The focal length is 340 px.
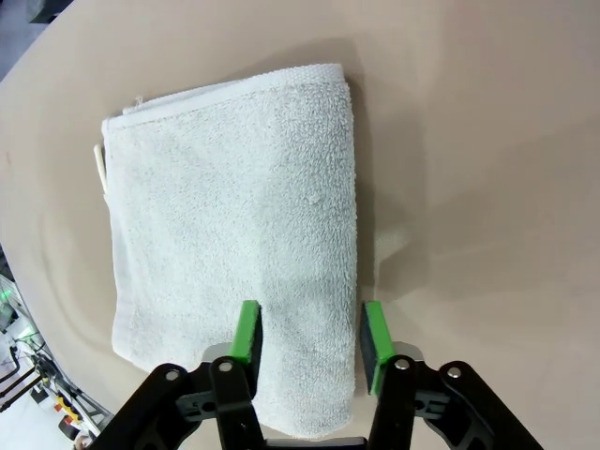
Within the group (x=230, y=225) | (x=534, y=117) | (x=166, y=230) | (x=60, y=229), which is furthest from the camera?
(x=60, y=229)

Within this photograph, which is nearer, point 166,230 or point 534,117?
point 534,117

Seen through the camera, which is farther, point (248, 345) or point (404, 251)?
point (404, 251)

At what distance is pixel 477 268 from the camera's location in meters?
0.137

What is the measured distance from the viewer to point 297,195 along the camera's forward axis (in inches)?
5.55

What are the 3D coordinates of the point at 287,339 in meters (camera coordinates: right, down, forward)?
(-0.007, 0.052, 0.161)

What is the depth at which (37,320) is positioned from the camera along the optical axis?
52.9cm

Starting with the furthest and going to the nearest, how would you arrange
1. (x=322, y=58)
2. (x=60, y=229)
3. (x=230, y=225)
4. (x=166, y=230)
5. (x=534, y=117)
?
1. (x=60, y=229)
2. (x=166, y=230)
3. (x=230, y=225)
4. (x=322, y=58)
5. (x=534, y=117)

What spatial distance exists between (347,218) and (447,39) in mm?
84

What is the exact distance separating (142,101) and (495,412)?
22.5 cm

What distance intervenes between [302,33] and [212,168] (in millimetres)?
78

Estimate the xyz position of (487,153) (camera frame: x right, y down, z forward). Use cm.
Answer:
(7.3, -3.1, 11.7)

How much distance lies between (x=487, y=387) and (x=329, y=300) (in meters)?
0.080

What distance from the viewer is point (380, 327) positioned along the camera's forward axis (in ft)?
0.399

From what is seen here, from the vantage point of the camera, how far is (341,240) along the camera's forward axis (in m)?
0.141

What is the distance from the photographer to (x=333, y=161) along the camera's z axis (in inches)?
5.20

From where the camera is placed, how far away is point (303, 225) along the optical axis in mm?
144

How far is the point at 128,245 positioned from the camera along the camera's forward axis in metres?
0.215

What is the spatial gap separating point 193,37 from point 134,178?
0.311 feet

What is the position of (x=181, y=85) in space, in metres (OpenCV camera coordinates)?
(-0.065, -0.080, 0.165)

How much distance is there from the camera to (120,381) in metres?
0.400

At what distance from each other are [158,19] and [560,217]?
0.224 meters

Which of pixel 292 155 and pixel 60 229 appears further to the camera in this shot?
pixel 60 229
